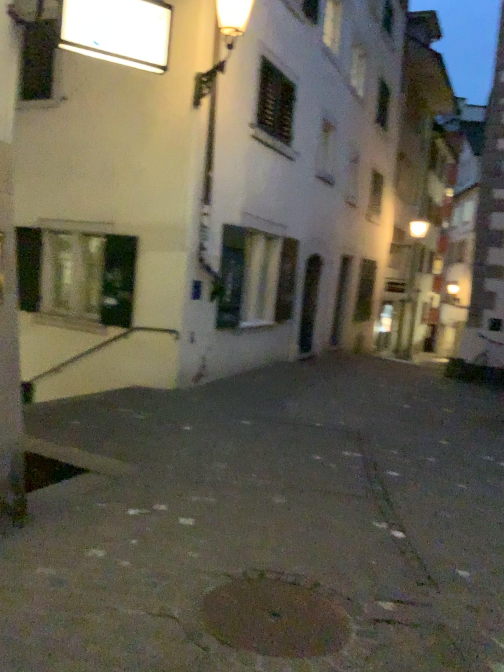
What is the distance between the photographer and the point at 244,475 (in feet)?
15.7

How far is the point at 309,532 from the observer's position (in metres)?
3.71

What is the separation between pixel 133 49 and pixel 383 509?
12.3 ft

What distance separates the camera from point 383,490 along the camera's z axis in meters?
4.70

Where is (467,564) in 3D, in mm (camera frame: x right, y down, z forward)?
(1319, 1438, 3422)

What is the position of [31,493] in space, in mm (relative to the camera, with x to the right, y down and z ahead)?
(-1577, 1185, 4031)

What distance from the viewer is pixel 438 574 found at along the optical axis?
3266 millimetres

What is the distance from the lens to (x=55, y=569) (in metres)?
2.81

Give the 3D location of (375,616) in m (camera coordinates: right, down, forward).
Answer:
(0.61, 1.40, 2.73)

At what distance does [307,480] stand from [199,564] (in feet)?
6.30

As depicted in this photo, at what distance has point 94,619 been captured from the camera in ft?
7.81

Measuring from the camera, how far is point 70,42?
3572 millimetres

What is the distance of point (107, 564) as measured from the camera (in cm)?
293

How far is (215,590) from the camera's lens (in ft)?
9.11

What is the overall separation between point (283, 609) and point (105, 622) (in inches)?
33.1
